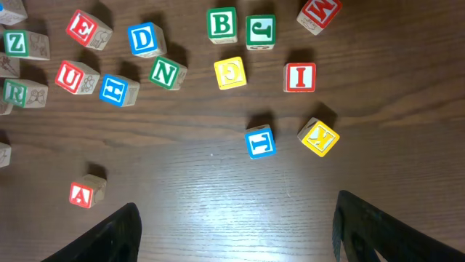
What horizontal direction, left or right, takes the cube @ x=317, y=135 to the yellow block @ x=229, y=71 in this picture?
Left.
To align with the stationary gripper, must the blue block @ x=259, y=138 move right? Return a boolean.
False
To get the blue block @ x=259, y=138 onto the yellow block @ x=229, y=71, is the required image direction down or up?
Up.
